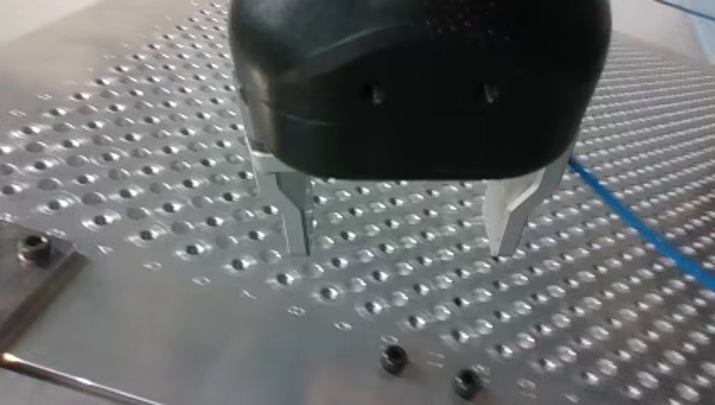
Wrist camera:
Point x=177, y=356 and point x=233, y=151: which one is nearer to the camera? point x=177, y=356
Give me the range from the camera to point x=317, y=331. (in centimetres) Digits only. 20.4
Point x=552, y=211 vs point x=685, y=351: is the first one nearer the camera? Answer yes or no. No
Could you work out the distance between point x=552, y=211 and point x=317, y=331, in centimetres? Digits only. 18.6
